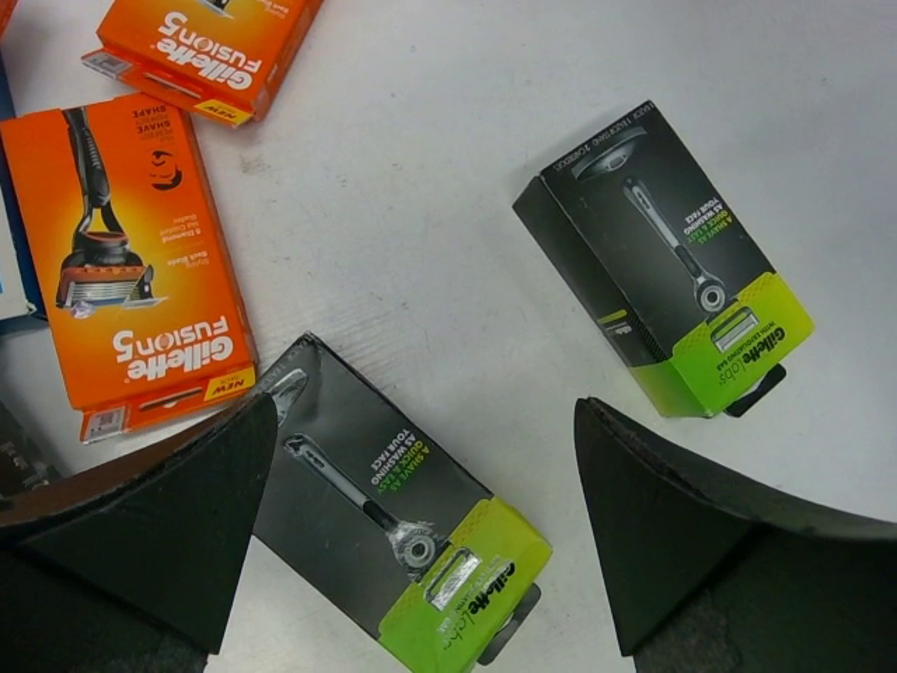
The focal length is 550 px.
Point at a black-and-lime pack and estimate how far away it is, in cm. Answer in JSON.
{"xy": [400, 518], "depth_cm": 29.2}
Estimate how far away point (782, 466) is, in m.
0.388
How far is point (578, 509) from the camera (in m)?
0.362
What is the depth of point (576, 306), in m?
0.380
